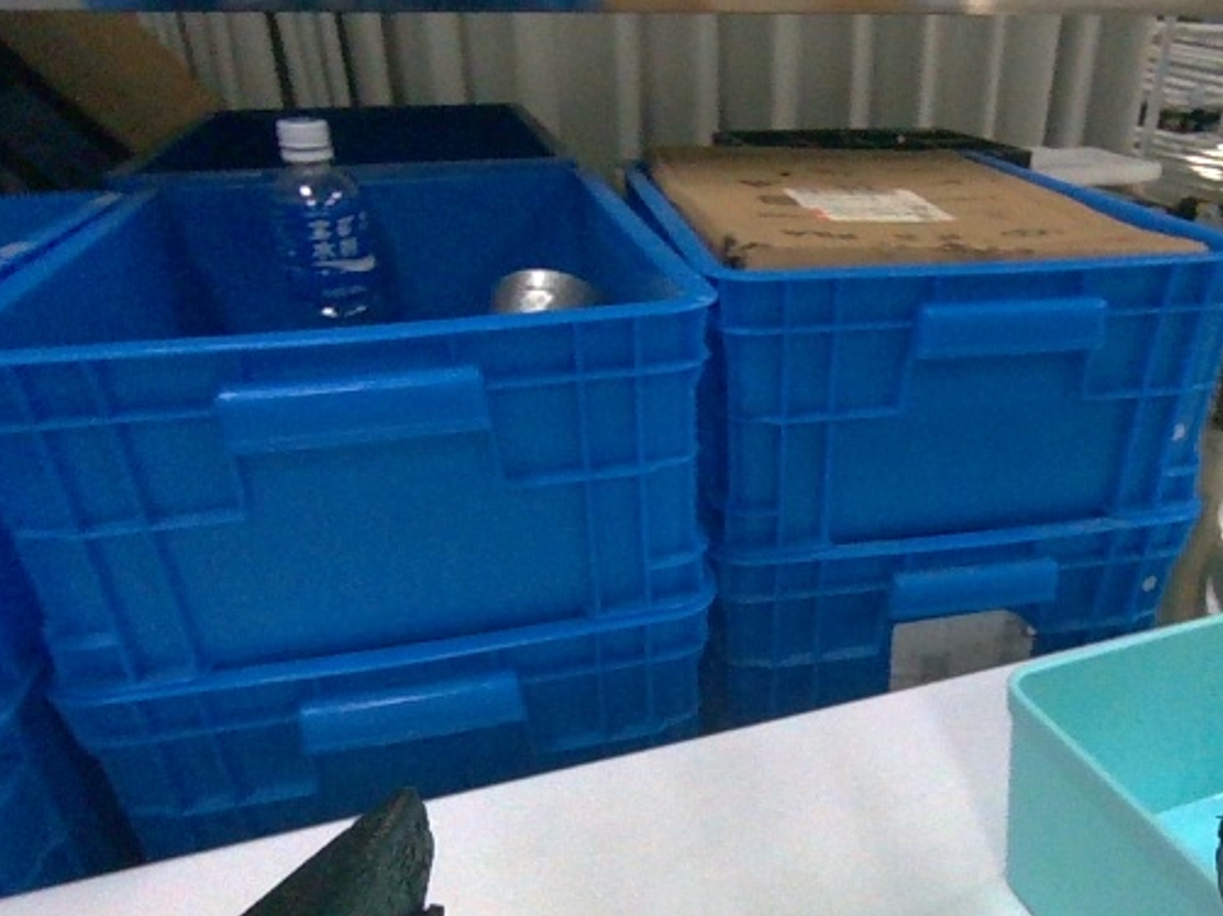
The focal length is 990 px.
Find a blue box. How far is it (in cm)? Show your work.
Position in the image: (213, 760)
Endpoints: (108, 775), (696, 676)
Span in the image = √((696 − 108)² + (775 − 676)²) = 596 px
Real span ≈ 28.9 cm
Distance = focal length × real span / span in the image = 990 × 28.9 / 596 = 48.0 cm
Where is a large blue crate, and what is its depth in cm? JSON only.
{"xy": [230, 492], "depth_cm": 41.8}
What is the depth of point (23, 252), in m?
0.496
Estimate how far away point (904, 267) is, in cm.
49.6
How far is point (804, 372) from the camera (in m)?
0.510
